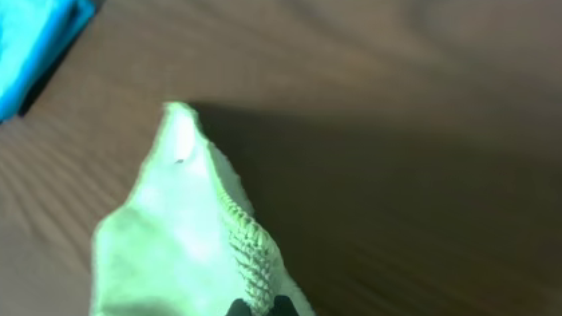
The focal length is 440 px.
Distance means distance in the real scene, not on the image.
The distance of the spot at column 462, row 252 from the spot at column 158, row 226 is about 18.4 centimetres.
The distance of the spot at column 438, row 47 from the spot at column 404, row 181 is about 7.8 centimetres.
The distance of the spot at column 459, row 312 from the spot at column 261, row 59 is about 19.2 centimetres.
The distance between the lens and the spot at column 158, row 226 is 28.5 centimetres.
